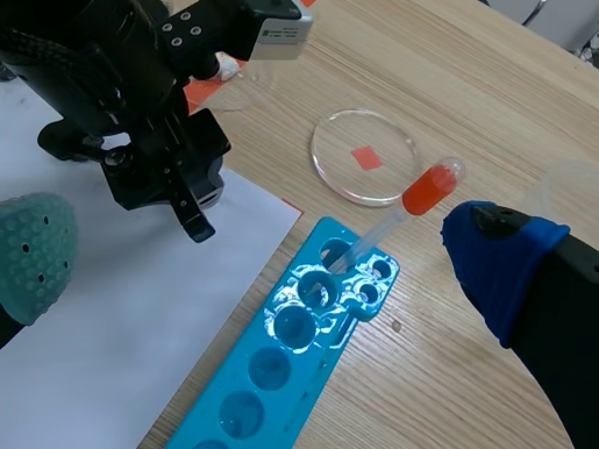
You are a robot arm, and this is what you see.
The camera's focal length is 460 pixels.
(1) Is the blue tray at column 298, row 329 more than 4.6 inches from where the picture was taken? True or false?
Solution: true
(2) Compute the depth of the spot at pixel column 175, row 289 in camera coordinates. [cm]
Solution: 28
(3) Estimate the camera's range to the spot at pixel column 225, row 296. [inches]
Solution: 11
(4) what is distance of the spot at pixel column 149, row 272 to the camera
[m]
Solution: 0.28
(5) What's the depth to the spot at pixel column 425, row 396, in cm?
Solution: 29
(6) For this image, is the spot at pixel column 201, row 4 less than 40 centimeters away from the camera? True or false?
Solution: true
